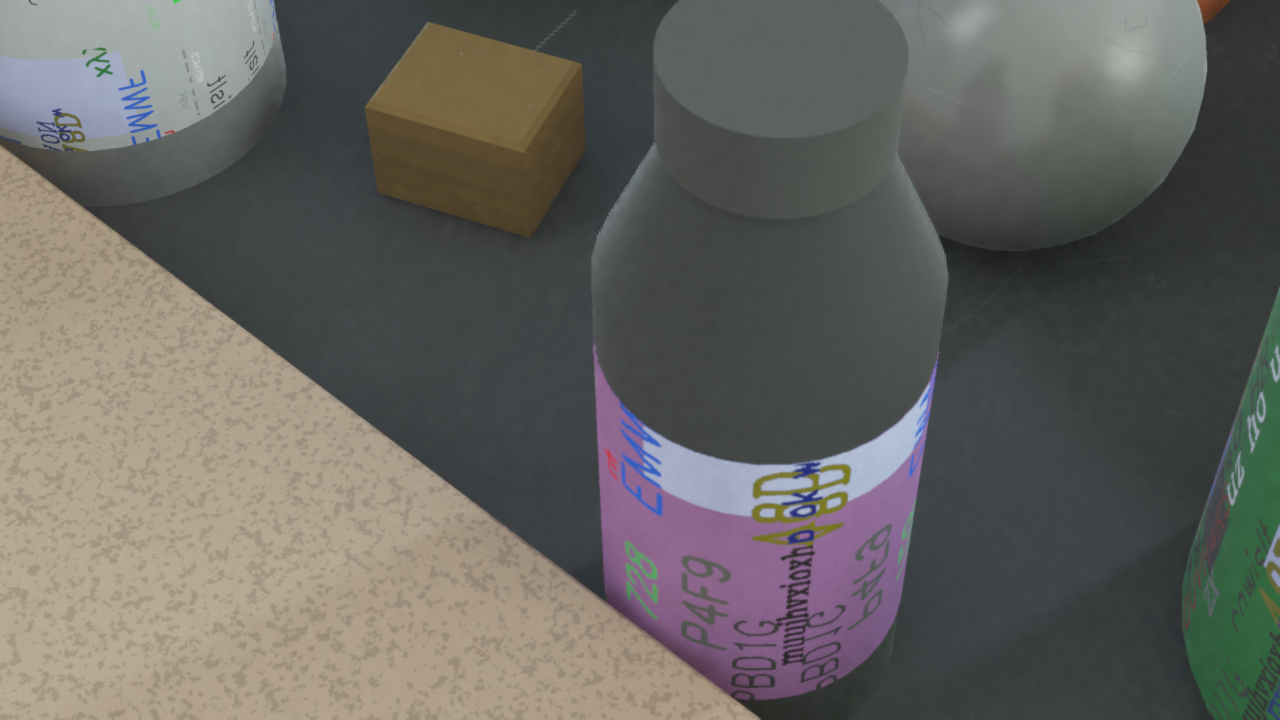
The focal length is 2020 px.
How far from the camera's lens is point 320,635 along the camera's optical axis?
29.7cm

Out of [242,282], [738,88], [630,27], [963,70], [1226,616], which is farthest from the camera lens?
[630,27]

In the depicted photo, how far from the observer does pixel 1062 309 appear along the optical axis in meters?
0.374

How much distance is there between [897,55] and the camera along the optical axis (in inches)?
9.30

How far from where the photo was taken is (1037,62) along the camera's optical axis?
1.097 feet

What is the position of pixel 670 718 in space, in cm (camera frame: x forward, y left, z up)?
(28.7, -0.4, -5.1)

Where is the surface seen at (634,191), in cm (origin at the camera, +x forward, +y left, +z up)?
(25.6, 0.1, 2.1)

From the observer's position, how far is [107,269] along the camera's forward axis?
34.5 cm

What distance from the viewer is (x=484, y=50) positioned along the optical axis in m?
0.385

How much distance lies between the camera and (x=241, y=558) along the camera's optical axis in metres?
0.306

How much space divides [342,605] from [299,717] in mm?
19

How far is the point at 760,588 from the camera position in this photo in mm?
281

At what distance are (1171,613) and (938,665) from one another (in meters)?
0.040

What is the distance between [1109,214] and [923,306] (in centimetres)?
11.2

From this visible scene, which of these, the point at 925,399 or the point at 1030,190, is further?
the point at 1030,190

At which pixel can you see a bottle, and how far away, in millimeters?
(768, 353), 247 millimeters

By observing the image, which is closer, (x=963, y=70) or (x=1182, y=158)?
(x=963, y=70)
